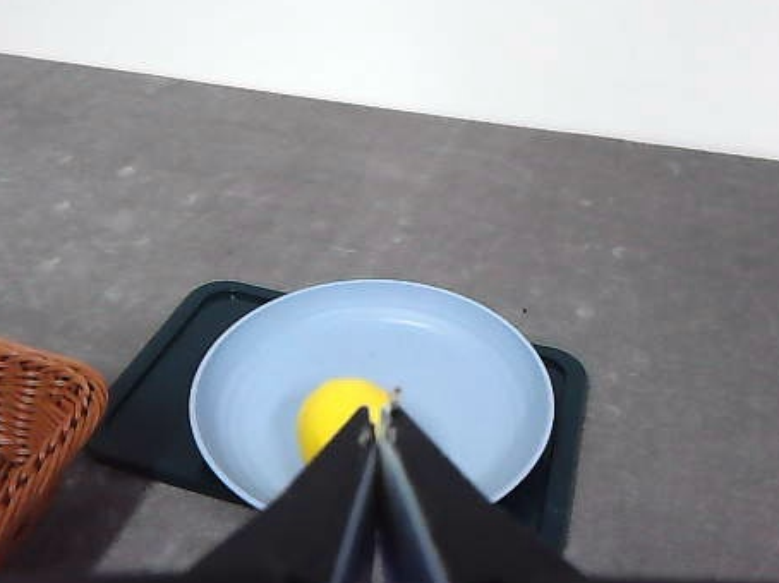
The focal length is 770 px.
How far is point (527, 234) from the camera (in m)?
0.61
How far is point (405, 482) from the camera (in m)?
0.10
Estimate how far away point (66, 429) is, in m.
0.36
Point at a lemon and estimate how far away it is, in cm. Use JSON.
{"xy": [326, 415], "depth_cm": 37.9}
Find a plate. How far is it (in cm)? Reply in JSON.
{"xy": [452, 366], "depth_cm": 47.2}
